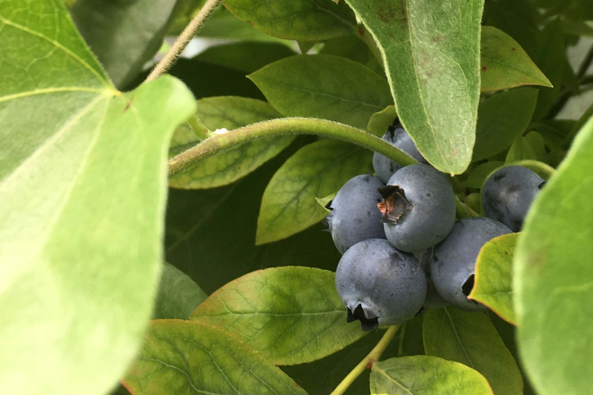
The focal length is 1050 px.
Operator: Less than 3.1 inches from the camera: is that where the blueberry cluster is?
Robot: Nope
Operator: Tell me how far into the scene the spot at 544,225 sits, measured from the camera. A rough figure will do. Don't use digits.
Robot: Five inches
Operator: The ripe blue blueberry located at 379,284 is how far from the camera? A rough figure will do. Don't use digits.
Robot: Six inches
